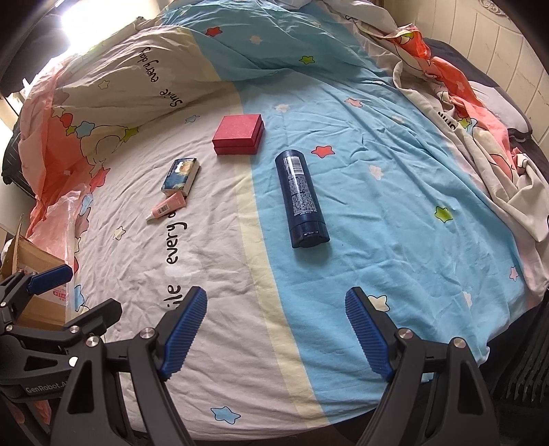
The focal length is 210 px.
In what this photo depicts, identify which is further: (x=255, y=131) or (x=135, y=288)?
(x=255, y=131)

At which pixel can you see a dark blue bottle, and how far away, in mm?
(302, 199), 241 mm

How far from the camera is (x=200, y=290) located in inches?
4.30

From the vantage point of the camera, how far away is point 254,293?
0.769 feet

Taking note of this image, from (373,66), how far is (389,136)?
0.802 ft

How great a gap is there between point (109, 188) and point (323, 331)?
19.31 inches

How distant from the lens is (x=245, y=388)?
0.634 feet

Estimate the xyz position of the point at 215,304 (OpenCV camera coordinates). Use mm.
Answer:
(-70, 83, 235)

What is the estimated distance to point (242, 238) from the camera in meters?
0.26

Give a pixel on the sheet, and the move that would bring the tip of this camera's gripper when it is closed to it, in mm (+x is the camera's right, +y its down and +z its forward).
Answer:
[213,274], offset (-77, 13, 120)

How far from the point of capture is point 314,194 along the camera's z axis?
0.828 feet

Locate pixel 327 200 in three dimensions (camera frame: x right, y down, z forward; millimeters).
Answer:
(69, -44, 267)

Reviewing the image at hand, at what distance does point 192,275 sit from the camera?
9.94 inches

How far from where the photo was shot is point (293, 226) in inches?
9.37

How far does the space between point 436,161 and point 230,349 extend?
0.41 metres

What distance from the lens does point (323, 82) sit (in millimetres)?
366

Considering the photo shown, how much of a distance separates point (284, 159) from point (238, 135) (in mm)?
89

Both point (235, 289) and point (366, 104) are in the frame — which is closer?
point (235, 289)
